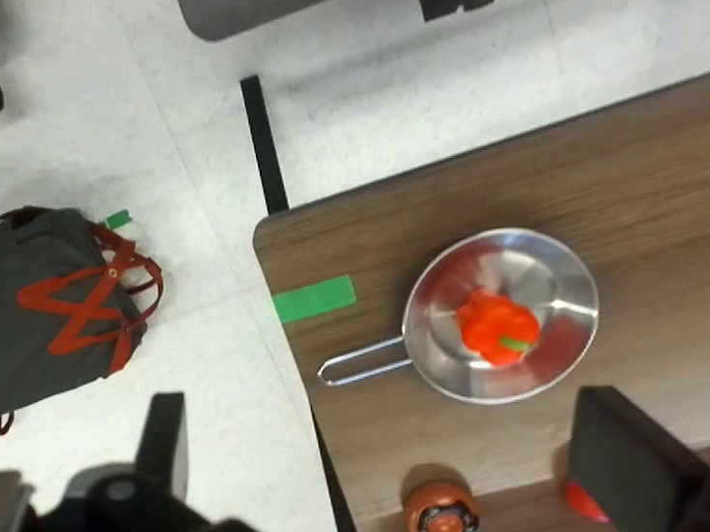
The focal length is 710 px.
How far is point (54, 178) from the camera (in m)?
1.249
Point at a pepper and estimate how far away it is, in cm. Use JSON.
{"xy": [499, 326], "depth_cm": 50.8}
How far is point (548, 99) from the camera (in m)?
1.123
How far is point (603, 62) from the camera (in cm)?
109.9
